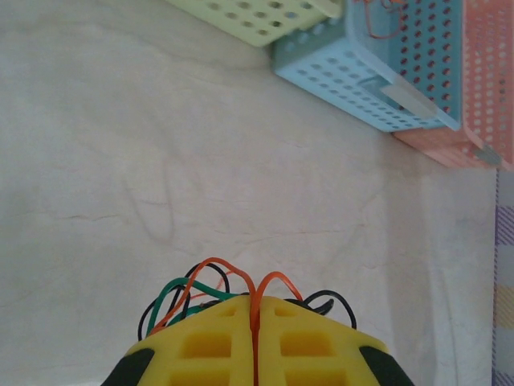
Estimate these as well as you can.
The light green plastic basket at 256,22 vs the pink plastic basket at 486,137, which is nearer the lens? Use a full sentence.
Out of the light green plastic basket at 256,22 and the pink plastic basket at 486,137, closest to the camera is the light green plastic basket.

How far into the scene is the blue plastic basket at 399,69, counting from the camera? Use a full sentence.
The depth of the blue plastic basket at 399,69 is 15.2 in.

